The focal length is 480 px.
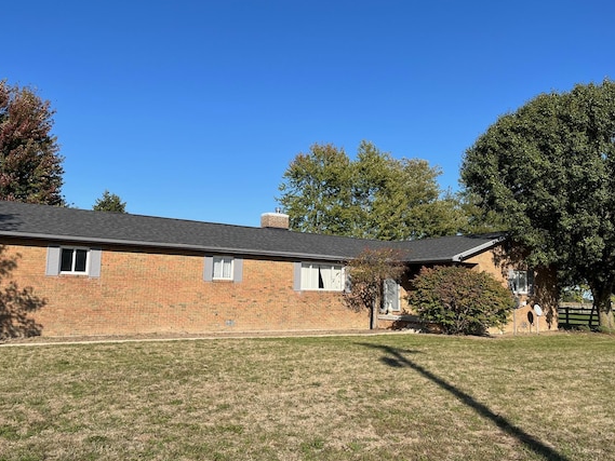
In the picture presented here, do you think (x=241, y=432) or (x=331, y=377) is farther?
(x=331, y=377)

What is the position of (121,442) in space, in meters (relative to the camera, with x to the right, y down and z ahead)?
(-1.97, 2.25, 5.06)

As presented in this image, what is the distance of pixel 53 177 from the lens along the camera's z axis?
1243 inches

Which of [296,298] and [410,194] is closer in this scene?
[296,298]

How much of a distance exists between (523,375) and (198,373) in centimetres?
634

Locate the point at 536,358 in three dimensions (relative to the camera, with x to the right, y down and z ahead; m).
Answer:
(5.61, 3.15, 11.87)

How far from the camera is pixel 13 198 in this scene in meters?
29.0

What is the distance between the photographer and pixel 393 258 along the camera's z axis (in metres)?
18.8

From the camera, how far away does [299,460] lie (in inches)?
185

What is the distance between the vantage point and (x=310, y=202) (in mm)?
46073

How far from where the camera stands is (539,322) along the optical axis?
70.3ft

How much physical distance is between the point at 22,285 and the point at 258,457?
11.8 m

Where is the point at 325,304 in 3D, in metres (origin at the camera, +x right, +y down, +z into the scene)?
(0.73, 2.98, 19.24)

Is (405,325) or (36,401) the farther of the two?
(405,325)

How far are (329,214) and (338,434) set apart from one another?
129 feet

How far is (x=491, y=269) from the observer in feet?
64.3

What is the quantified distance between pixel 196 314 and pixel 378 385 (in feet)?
31.3

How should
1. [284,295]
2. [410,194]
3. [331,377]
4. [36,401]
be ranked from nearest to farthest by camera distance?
[36,401]
[331,377]
[284,295]
[410,194]

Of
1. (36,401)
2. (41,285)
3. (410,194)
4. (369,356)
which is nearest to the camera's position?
(36,401)

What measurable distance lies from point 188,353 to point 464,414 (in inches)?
268

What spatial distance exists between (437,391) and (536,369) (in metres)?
3.65

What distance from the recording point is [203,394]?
7.25m

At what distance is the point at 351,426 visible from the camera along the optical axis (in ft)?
19.1
